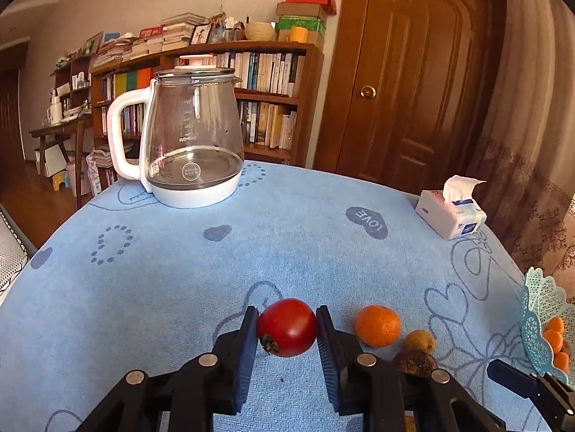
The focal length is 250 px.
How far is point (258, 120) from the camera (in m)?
1.064
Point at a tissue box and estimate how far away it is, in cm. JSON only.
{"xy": [450, 213], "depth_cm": 33.1}
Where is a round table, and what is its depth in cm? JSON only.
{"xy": [297, 241], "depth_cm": 28.7}
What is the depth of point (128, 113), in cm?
121.3
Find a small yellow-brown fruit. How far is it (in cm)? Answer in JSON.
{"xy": [421, 340], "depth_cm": 18.0}
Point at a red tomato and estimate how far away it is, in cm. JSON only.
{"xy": [287, 327], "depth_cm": 10.4}
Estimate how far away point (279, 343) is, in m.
0.104
